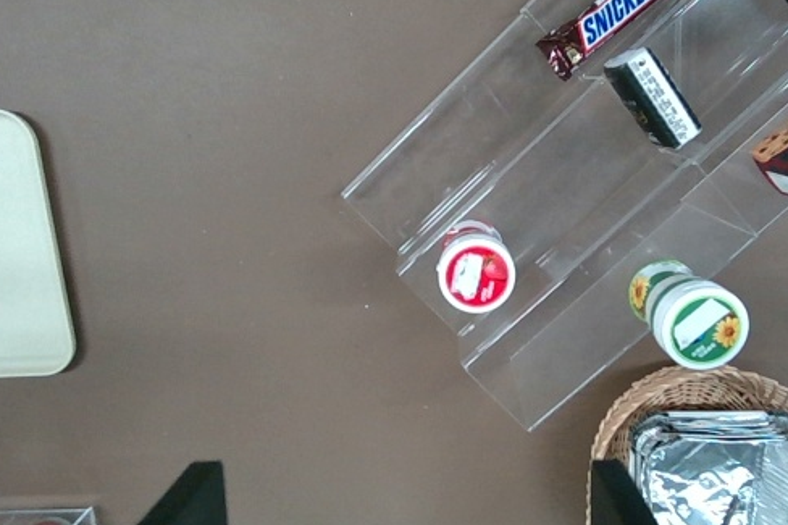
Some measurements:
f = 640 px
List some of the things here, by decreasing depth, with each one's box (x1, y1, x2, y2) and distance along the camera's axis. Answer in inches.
1. white round object: [438, 231, 517, 313], 16.1 in
2. chocolate candy bar: [604, 48, 701, 149], 15.9 in
3. white green lidded jar: [630, 260, 749, 370], 14.6 in

